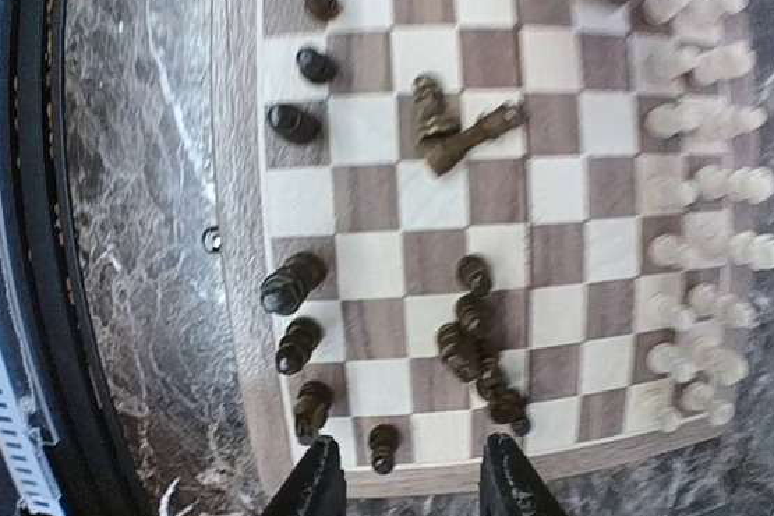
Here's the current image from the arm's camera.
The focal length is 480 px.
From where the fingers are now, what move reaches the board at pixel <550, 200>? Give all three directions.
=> 6.4 centimeters to the right, 0.0 centimeters up, 13.6 centimeters forward.
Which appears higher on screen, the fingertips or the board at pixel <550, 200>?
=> The board at pixel <550, 200>.
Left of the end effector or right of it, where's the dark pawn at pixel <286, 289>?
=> Left.
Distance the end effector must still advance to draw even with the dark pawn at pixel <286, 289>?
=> 7.4 centimeters.
